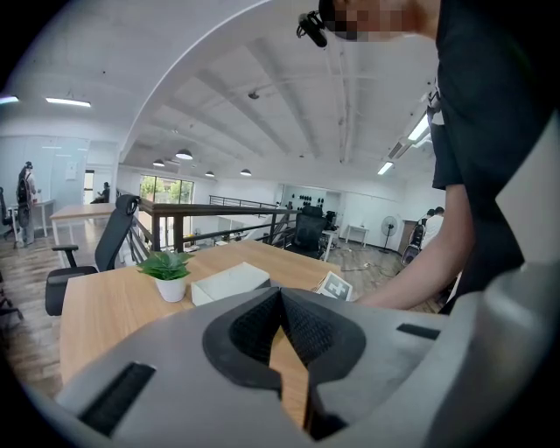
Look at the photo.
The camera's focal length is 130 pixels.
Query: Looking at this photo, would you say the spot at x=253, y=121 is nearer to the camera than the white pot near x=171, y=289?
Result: no
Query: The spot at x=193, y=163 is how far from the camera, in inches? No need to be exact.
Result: 210
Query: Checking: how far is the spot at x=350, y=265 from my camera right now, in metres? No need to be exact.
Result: 2.77
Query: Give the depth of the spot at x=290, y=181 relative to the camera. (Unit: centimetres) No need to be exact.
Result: 541
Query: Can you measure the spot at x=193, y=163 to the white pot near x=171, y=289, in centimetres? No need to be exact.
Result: 704
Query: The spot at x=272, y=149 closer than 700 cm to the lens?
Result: yes
